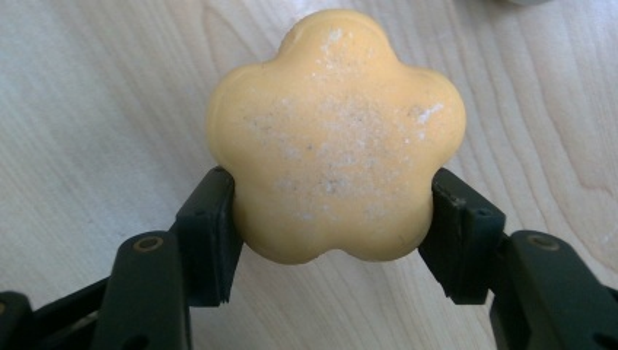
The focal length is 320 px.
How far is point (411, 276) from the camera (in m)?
0.15
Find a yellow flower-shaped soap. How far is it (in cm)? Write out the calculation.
Location: (335, 121)
Edge pixels: (209, 140), (462, 131)
Span in pixels = √((462 - 209)² + (140 - 131)²) = 253 px
True span ≈ 5.9 cm
Depth = focal length · true span / span in pixels = 320 · 5.9 / 253 = 7.5 cm
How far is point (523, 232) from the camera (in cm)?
6.8
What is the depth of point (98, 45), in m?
0.11
